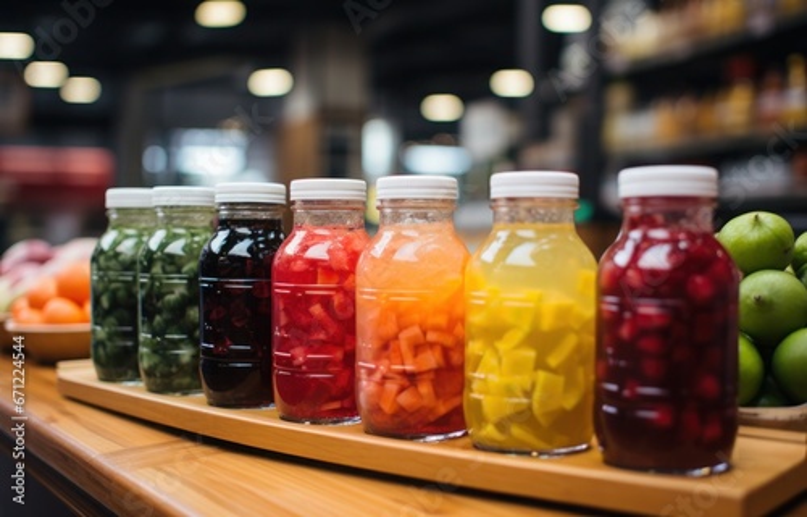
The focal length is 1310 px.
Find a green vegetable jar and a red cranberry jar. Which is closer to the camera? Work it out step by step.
Green vegetable jar: at (173, 290), depth ≈ 87.0 cm
Red cranberry jar: at (667, 328), depth ≈ 62.9 cm
Comparison: 62.9 < 87.0
Closer: red cranberry jar
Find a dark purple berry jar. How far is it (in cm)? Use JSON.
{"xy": [239, 294], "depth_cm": 80.7}
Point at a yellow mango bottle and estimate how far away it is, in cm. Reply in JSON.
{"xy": [531, 320], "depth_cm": 66.9}
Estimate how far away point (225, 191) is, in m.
0.821
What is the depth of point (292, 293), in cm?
76.2
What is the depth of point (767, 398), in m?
0.738
